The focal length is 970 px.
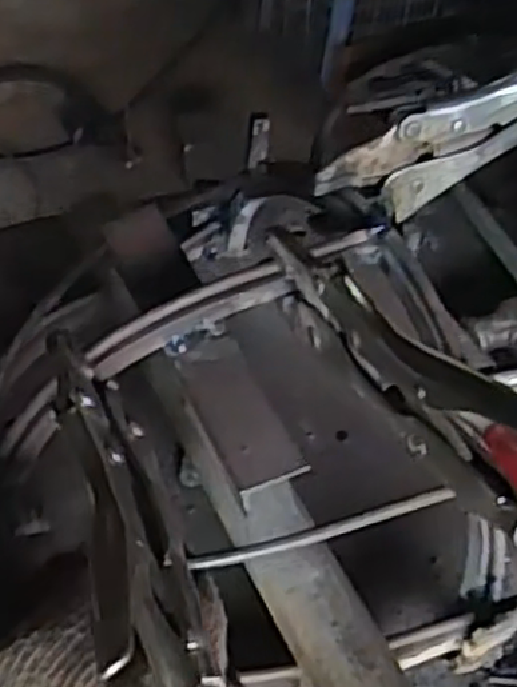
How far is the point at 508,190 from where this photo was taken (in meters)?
0.64

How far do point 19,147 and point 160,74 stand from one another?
0.39 meters

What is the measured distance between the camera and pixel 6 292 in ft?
1.66

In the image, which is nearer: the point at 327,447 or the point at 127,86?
the point at 327,447

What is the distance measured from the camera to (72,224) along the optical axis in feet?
1.69

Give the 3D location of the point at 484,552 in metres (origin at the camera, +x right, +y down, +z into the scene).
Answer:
(0.086, 0.080, 0.374)

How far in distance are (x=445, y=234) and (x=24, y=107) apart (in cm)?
141.6

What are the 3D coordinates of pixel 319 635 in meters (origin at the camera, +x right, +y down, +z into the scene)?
(0.022, 0.106, 0.359)

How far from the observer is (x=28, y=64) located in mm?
1980

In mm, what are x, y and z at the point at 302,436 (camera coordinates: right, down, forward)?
(21, 45, 473)

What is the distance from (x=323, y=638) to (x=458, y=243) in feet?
1.01

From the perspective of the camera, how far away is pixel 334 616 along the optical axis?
35.9cm

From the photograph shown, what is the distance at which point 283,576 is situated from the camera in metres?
0.38

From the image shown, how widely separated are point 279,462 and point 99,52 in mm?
1786

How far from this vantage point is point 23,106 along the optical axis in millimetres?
1839

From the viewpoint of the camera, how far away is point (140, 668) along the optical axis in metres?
0.29

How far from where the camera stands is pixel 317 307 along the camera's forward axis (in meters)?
0.36

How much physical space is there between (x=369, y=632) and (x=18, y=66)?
1837 millimetres

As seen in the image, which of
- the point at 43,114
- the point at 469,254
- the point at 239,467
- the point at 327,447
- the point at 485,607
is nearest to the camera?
the point at 239,467

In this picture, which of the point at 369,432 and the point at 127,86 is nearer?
the point at 369,432

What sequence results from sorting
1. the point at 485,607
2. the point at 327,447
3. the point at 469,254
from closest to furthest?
the point at 485,607 → the point at 327,447 → the point at 469,254

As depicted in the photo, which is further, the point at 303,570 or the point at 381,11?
the point at 381,11

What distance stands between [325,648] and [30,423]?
0.453 ft
